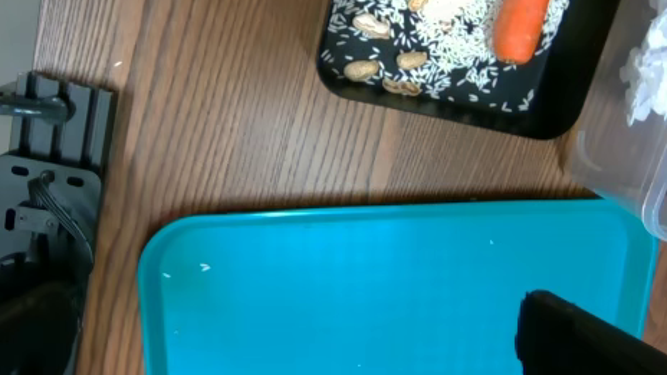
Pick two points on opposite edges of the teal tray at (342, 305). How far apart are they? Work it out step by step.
Physical span ≈ 41.5 cm
Edge pixels: (143, 310), (648, 297)
Span in the image = √((648 - 143)² + (310 - 297)²) = 505 px
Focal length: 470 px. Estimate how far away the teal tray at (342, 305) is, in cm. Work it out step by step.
Distance = focal length · physical span / span in the image = 470 · 41.5 / 505 = 38.6 cm
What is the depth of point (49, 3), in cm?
30.6
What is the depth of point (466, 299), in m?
0.388
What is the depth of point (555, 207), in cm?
37.2
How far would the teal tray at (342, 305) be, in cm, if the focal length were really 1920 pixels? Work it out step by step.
Distance = focal length · physical span / span in the image = 1920 · 41.5 / 505 = 157.8 cm
